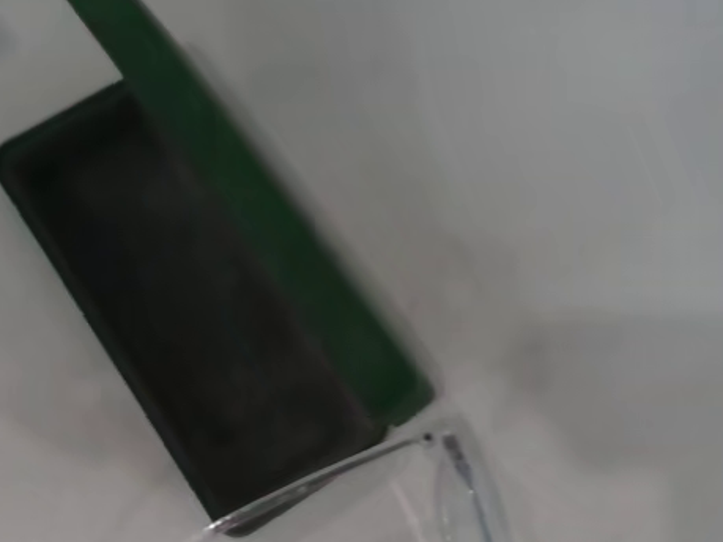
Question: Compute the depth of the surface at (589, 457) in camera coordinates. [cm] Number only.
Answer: 31.3

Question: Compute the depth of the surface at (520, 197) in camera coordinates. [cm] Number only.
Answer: 35.0

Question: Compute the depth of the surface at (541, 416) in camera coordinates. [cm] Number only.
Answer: 31.8

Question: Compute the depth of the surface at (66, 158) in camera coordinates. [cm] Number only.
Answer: 32.6

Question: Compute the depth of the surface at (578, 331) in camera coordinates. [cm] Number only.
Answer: 33.1

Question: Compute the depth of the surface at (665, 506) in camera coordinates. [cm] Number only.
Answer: 30.9

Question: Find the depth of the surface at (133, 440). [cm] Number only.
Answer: 30.3

